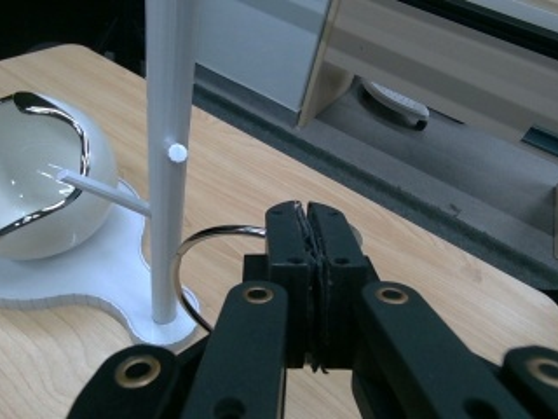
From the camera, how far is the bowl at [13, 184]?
About 33.0 centimetres.
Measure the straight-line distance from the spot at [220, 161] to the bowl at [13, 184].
About 22.6 centimetres.
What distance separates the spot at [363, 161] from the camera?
About 162.5 centimetres.
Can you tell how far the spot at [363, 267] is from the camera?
About 7.9 centimetres.
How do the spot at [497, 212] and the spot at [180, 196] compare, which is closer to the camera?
The spot at [180, 196].
